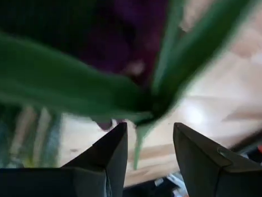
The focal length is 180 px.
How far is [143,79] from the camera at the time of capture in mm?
104

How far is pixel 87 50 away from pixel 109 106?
0.04 m

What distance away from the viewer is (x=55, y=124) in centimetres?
11.0

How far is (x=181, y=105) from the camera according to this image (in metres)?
0.15

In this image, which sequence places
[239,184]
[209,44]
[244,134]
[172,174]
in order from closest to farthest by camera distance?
[239,184] < [209,44] < [244,134] < [172,174]

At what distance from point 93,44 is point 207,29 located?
5.6cm

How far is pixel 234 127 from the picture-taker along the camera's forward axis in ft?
0.97

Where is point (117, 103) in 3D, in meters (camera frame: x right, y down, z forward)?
(-0.008, 0.003, 0.103)

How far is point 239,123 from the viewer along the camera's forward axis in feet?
0.94

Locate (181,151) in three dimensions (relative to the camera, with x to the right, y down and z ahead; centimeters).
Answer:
(2.6, 2.7, 9.1)

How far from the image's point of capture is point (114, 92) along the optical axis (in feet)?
0.33

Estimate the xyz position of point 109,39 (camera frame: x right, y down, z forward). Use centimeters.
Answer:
(-0.9, -2.5, 7.7)

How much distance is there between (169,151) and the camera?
26.1 centimetres

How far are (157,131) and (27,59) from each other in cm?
13.8

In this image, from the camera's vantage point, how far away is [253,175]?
4.4cm

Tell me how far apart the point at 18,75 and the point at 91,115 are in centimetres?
4.1

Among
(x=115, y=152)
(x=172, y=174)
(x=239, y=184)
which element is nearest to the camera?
(x=239, y=184)

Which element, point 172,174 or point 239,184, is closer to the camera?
point 239,184

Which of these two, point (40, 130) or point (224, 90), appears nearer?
point (40, 130)

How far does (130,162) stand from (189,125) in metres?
0.09

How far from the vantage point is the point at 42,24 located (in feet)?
0.21

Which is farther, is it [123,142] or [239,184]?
[123,142]

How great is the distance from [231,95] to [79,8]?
16.5cm
